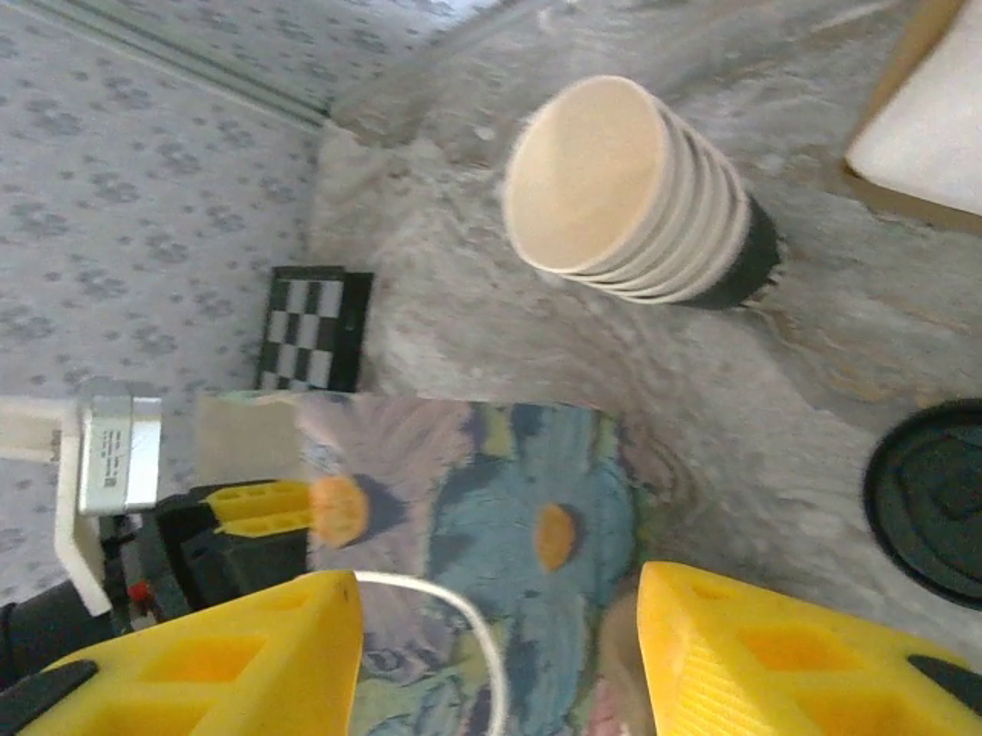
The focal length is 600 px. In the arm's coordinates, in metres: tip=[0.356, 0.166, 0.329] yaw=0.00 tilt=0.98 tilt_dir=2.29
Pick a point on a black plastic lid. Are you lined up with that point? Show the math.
Black plastic lid: pixel (922, 486)
Where the gripper would land if lowered straight down: (885, 530)
Error right in the image ≈ 0.017 m
Error up in the image ≈ 0.019 m
Image right, in the arm's axes = (cos(yaw), sin(yaw)) = (cos(0.00), sin(0.00)) = (1.000, 0.000)
Image up, in the arm's axes = (-sin(yaw), cos(yaw)) = (0.000, 1.000)
Move = error right * image right + error up * image up = 0.017 * (1.000, 0.000) + 0.019 * (0.000, 1.000) = (0.017, 0.019) m
Goal = tip + move = (0.356, 0.166) + (0.017, 0.019) = (0.373, 0.185) m
Distance to move = sqrt(0.017^2 + 0.019^2) = 0.025 m
Lined up (within 0.02 m)? 0.025 >= 0.02, so no
